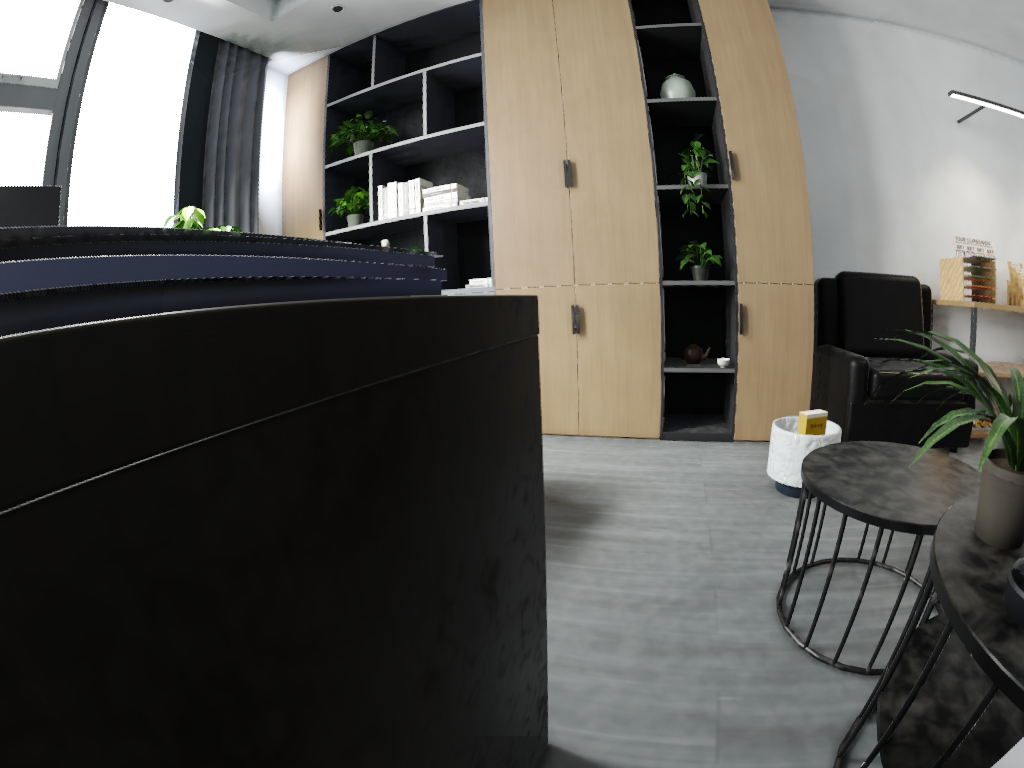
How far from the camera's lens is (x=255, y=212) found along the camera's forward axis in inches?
101.74

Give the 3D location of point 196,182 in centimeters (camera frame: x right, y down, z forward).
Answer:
(-199.1, -127.2, 214.3)

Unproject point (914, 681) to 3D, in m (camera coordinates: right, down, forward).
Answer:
(0.624, 0.461, 0.380)

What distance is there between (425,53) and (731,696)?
388.7 centimetres

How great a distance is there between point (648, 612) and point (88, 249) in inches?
46.46

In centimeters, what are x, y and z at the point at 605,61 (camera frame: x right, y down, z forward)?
(51.4, -177.3, 198.9)

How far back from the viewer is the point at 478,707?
0.35 m

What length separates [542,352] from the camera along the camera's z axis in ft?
8.01

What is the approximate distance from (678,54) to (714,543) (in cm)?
270.8

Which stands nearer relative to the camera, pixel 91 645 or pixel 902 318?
pixel 91 645

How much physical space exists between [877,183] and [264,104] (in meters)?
4.29

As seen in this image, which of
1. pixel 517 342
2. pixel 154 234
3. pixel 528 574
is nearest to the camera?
pixel 154 234

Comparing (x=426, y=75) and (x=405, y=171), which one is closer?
(x=426, y=75)

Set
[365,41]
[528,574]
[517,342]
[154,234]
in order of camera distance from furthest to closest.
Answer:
[365,41]
[528,574]
[517,342]
[154,234]

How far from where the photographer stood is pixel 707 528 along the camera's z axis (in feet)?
4.45

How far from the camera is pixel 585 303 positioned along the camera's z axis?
2.31 meters

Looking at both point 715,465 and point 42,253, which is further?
point 715,465

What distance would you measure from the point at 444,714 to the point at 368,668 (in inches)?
5.19

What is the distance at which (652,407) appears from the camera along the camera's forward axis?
2288 mm

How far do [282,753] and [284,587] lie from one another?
8.8 cm

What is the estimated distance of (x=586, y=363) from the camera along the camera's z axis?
236.8 cm

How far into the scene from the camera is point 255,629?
0.14 metres

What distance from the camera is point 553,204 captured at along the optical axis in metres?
2.26
